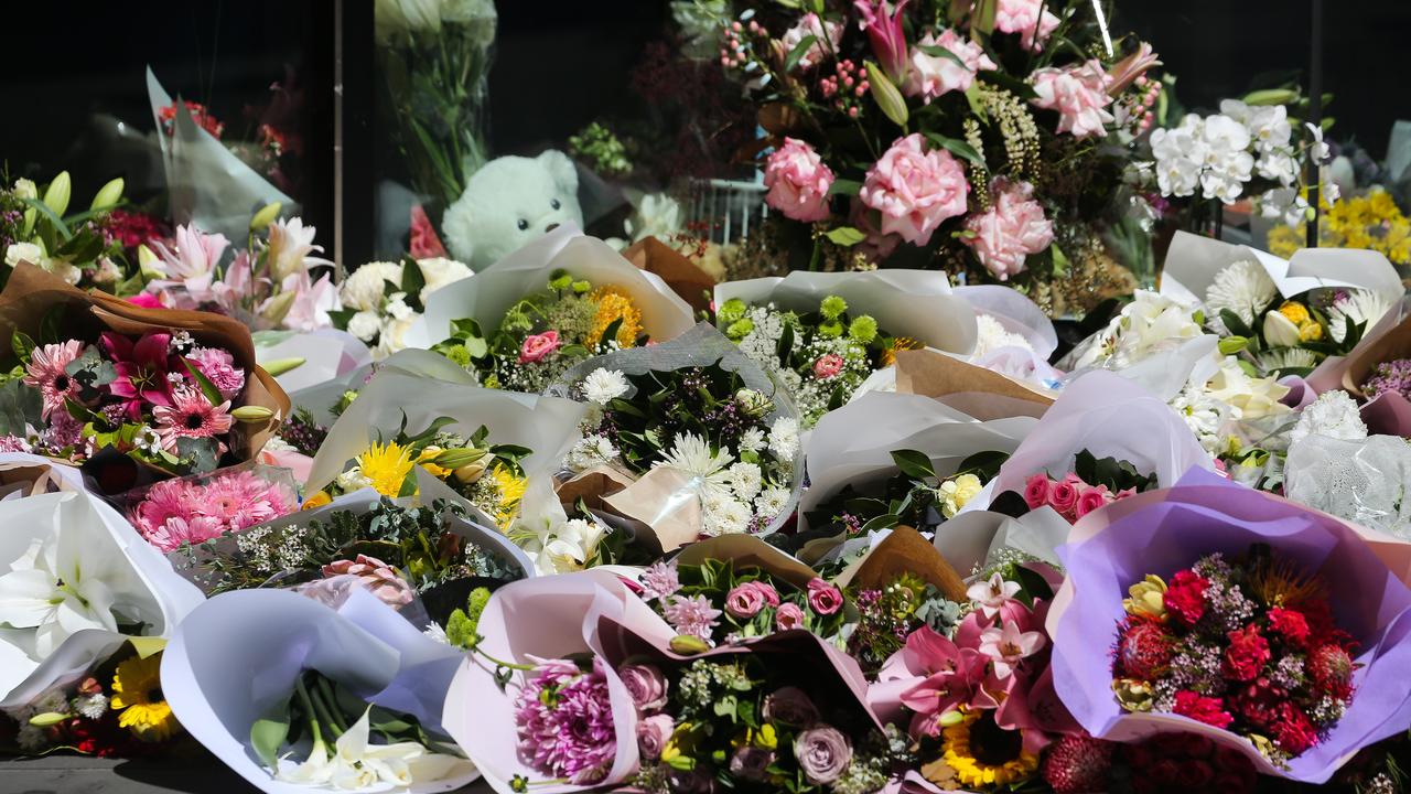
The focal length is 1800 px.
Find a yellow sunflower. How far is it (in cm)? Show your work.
Location: (987, 752)
Edge pixels: (943, 735), (1034, 770)
Apparent span = sqrt((1034 - 943)^2 + (770 - 735)^2) = 97 px
True span: about 7.4 cm
Distance = focal length * true span / apparent span = 1800 * 7.4 / 97 = 137.3 cm
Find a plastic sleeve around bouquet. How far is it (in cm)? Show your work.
Location: (287, 644)
Edge pixels: (162, 669), (459, 662)
Apparent span = sqrt((459 - 162)^2 + (669 - 662)^2) = 297 px
True span: about 23.3 cm
Distance = focal length * true span / apparent span = 1800 * 23.3 / 297 = 141.2 cm
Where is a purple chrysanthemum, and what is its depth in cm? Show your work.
Location: (566, 722)
Edge pixels: (555, 662), (579, 784)
Apparent span = sqrt((579 - 555)^2 + (784 - 662)^2) = 124 px
True span: about 9.6 cm
Distance = focal length * true span / apparent span = 1800 * 9.6 / 124 = 139.4 cm
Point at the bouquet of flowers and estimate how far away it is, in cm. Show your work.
Location: (689, 437)
Edge pixels: (573, 369), (794, 499)
Apparent span = sqrt((794 - 573)^2 + (499 - 369)^2) = 256 px
True span: about 24.4 cm
Distance = focal length * true span / apparent span = 1800 * 24.4 / 256 = 171.6 cm
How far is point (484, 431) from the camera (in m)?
1.694
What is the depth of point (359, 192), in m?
2.453
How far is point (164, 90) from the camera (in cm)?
228.6
